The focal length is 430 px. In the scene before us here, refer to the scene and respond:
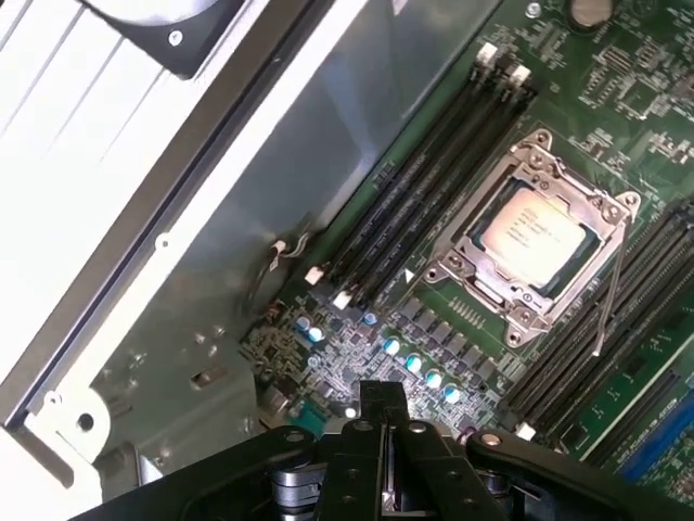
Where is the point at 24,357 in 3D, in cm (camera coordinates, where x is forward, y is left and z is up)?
(10.6, 8.1, -2.3)

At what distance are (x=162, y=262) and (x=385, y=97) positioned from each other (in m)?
0.12

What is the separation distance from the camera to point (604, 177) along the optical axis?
22.4cm

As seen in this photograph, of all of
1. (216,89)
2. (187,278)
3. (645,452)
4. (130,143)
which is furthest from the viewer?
(130,143)

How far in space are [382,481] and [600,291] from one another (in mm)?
183

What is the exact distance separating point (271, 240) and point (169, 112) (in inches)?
6.15

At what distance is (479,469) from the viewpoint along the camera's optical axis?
0.11 metres

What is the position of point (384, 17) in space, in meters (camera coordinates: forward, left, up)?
(0.133, -0.011, 0.077)

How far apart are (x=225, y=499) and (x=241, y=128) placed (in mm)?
84

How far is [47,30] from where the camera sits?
0.30 m

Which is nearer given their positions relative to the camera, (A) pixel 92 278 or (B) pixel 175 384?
(A) pixel 92 278

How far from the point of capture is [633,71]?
0.729 ft

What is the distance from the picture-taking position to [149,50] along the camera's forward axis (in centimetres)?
28.2

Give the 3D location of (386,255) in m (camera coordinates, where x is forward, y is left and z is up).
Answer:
(0.240, -0.022, 0.006)

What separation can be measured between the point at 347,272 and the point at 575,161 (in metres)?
0.14

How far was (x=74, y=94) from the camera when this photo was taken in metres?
0.30

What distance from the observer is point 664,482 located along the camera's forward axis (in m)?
0.20

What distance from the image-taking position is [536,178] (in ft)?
0.73

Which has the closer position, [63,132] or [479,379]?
[479,379]

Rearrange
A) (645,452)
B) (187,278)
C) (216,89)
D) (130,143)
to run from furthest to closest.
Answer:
(130,143), (645,452), (187,278), (216,89)

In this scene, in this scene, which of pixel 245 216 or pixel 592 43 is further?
pixel 592 43

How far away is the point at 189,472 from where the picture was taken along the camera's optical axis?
0.10 meters

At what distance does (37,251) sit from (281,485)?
295 mm
